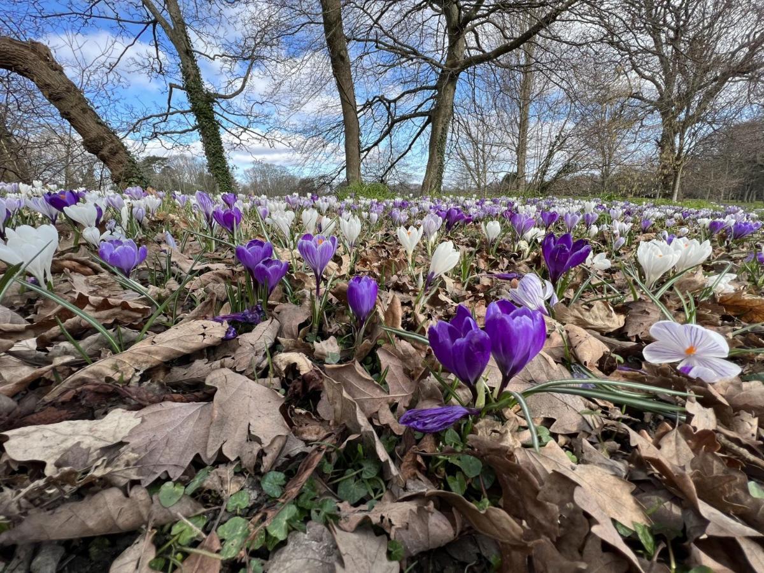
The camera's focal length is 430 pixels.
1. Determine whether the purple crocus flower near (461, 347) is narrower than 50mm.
Yes.
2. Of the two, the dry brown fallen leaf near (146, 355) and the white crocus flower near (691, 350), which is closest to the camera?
The white crocus flower.
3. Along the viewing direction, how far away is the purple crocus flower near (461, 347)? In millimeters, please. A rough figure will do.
About 222mm.
